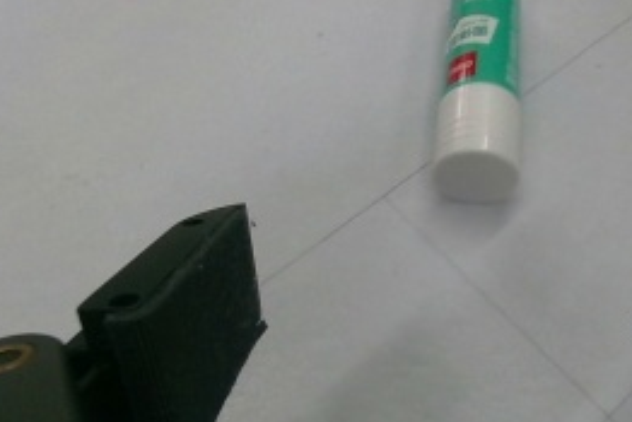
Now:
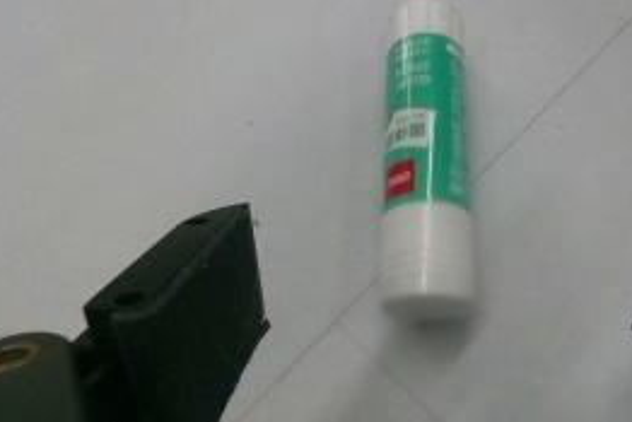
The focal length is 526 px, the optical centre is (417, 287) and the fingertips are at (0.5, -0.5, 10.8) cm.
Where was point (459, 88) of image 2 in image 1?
[517, 10]
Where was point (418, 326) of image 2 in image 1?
[459, 205]
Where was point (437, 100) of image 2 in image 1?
[499, 12]
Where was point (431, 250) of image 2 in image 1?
[486, 119]
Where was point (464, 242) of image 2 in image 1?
[514, 119]
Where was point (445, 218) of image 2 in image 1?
[499, 98]
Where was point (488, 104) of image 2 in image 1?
[536, 42]
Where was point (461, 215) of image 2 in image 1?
[512, 101]
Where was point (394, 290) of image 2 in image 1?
[450, 149]
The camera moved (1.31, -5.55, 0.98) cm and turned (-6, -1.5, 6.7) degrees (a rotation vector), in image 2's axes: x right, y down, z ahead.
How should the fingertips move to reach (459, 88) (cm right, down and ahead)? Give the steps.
Same point in image 1: (517, 10)
Lens distortion: small
Without the rotation = (517, 10) rotated by (6, 1.5, -6.7) degrees = (500, -78)
Disparity in y = -78 - 88 = -166 px
Pixels from centre = -78 - 287 = -365 px
Depth = (focal length * move down - pixels from centre * move ahead) / disparity = (526 * (-5.55) - (-365) * 0.98) / (-166) = (-2919.3 - (-357.7)) / (-166) = -2561.6 / (-166) = 15.4 cm
Right of the camera = (x - centre x) * depth / focal length = (459 - 417) * 15.4 / 526 = 1.2 cm
Down from the camera = (y - centre y) * depth / focal length = (88 - 287) * 15.4 / 526 = -5.8 cm
From the fingertips = (right, down, depth) - fingertips = (1.2, -5.8, 15.4) - (0.5, -0.5, 10.8) = (0.7, -5.3, 4.6) cm
Between the fingers? no
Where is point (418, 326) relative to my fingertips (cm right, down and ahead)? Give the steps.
Same point in image 1: (459, 205)
Lens distortion: small
Without the rotation = (459, 205) rotated by (6, 1.5, -6.7) degrees = (461, 142)
Disparity in y = 142 - 326 = -184 px
Pixels from centre = 142 - 287 = -145 px
Depth = (focal length * move down - pixels from centre * move ahead) / disparity = (526 * (-5.55) - (-145) * 0.98) / (-184) = (-2919.3 - (-142.1)) / (-184) = -2777.2 / (-184) = 15.1 cm
Right of the camera = (x - centre x) * depth / focal length = (418 - 417) * 15.1 / 526 = 0.0 cm
Down from the camera = (y - centre y) * depth / focal length = (326 - 287) * 15.1 / 526 = 1.1 cm
From the fingertips = (right, down, depth) - fingertips = (0.0, 1.1, 15.1) - (0.5, -0.5, 10.8) = (-0.5, 1.6, 4.3) cm
Between the fingers? no
